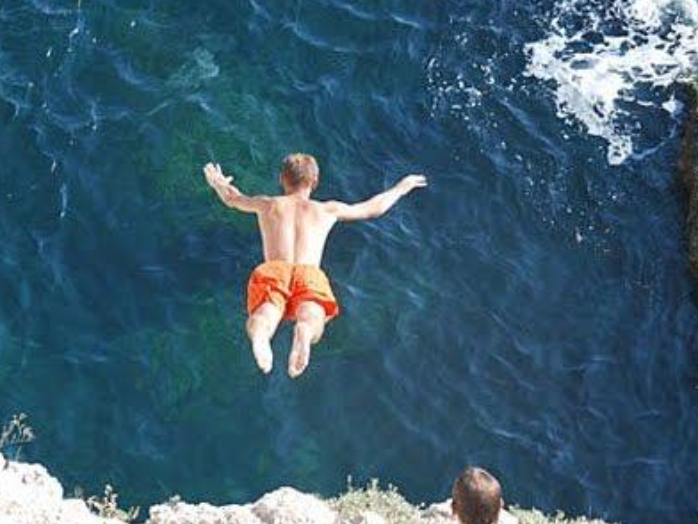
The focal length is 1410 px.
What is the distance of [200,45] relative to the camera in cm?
1836

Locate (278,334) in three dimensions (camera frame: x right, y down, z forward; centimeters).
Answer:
(-77, 79, 1548)

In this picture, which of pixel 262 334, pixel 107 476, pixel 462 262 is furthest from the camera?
pixel 462 262

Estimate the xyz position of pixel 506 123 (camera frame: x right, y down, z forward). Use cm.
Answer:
(198, -173, 1796)

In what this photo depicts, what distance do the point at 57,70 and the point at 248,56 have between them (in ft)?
8.05

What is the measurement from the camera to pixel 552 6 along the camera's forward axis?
19.3 meters

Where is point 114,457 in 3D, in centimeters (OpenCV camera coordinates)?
(-239, 199, 1425)

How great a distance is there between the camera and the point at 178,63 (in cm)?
1811

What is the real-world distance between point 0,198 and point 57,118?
4.79 feet

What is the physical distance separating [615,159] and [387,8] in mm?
3758

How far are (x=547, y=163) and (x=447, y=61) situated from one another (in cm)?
199

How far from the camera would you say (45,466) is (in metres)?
14.0

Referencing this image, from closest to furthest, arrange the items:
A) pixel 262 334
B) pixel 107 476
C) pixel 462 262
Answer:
pixel 262 334 → pixel 107 476 → pixel 462 262

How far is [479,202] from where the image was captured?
1719 centimetres

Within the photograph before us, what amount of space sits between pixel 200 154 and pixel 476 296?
3.78 meters

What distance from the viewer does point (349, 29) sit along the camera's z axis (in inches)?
744

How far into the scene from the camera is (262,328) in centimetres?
1142

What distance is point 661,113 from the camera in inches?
727

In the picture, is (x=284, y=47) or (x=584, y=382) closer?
(x=584, y=382)

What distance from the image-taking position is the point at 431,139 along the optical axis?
17.7 meters

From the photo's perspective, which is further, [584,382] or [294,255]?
[584,382]

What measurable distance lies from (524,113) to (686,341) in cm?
364
